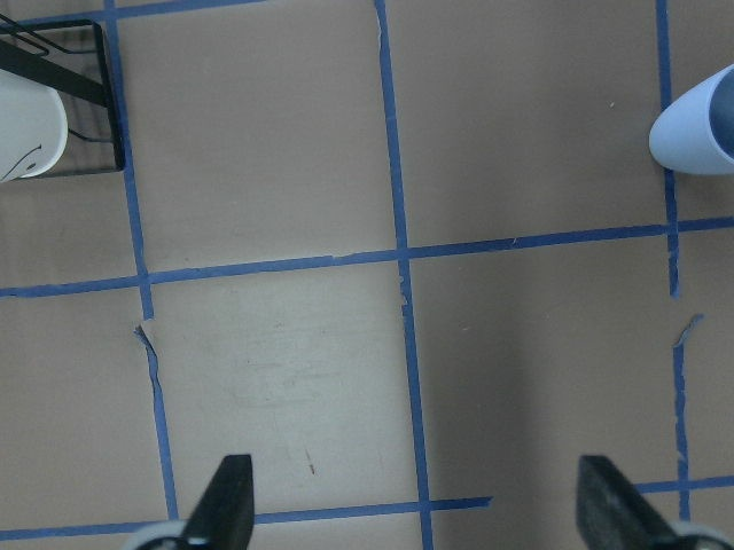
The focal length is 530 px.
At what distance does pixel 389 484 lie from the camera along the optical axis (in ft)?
1.655

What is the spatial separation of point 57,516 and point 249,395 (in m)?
0.229

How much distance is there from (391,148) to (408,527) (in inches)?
14.09

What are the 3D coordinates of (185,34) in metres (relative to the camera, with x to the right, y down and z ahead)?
(-0.167, -0.214, 0.473)

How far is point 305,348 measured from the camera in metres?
0.495

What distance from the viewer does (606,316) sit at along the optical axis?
0.484m

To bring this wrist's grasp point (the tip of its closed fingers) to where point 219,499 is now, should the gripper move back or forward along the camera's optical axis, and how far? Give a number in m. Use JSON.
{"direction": "back", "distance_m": 0.040}

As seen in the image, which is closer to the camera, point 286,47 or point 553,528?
point 286,47

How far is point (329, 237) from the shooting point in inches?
19.11

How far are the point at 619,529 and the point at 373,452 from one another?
0.401 m

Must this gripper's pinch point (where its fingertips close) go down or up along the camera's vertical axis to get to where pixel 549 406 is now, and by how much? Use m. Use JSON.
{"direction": "down", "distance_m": 0.065}

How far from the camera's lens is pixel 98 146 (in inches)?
18.77

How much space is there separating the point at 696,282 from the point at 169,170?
49.0cm

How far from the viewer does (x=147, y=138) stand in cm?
48.2

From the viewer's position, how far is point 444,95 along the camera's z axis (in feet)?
1.546

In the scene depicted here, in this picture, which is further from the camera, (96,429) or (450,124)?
(96,429)

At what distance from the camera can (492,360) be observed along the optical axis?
0.491 m

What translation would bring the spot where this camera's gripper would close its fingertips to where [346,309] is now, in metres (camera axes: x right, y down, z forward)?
(-0.035, -0.025, 0.331)

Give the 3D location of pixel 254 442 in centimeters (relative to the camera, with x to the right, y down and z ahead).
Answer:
(-11.2, 16.1, 50.5)

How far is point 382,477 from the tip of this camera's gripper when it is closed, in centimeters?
36.9

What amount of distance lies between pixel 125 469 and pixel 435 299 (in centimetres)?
34.0

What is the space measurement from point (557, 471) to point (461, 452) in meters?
0.092

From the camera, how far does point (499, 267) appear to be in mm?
483

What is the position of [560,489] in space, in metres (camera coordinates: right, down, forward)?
(0.177, 0.204, 0.499)
